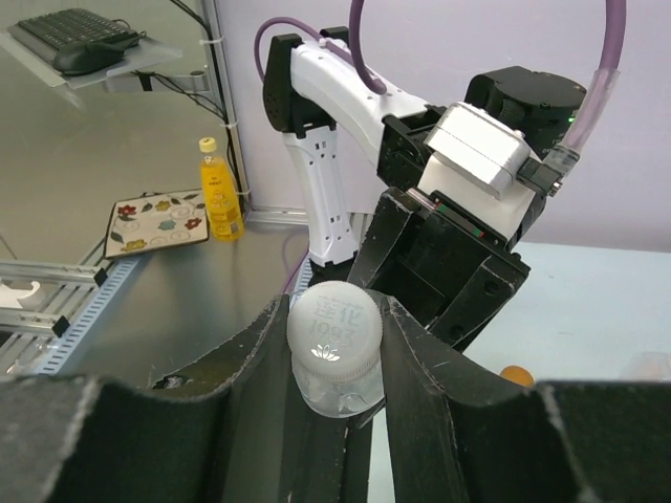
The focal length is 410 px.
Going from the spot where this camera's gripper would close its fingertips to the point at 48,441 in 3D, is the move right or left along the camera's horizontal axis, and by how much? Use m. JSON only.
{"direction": "left", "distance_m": 0.021}

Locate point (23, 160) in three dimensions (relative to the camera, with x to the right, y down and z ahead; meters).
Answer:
(-0.846, -0.249, 1.082)

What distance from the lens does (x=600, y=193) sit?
2.783 ft

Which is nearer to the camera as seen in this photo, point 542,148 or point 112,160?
point 542,148

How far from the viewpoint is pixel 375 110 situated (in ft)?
1.19

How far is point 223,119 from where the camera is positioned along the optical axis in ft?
2.74

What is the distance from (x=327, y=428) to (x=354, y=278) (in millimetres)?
391

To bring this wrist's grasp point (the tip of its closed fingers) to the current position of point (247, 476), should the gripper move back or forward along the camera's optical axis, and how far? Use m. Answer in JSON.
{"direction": "back", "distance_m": 0.077}

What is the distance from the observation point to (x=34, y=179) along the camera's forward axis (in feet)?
3.56

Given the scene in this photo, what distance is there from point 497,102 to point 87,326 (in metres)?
0.75

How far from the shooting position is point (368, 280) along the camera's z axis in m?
0.25

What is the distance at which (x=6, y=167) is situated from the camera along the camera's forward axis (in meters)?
1.11

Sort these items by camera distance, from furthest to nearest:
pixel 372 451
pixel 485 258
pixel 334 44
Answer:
1. pixel 372 451
2. pixel 334 44
3. pixel 485 258

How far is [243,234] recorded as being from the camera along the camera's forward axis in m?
0.92

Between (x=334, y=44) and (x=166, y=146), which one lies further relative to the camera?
(x=166, y=146)

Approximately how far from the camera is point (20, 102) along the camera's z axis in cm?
100.6

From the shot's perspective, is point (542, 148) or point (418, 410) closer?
point (418, 410)

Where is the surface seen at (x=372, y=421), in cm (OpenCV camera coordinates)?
(4.6, 23.8, 58.1)

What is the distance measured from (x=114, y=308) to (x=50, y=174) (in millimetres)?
552

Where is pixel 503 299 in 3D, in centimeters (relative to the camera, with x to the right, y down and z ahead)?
(8.3, 2.3, 20.8)

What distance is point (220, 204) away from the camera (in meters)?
0.82

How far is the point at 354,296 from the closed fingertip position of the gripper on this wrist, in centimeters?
1.2

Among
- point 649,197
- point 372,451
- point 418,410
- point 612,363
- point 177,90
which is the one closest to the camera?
point 418,410

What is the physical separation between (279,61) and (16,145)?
100.2 cm

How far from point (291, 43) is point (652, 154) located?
2.423 feet

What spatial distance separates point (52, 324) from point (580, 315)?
919 millimetres

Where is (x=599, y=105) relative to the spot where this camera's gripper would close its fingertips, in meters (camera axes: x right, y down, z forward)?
(0.115, -0.082, 0.028)
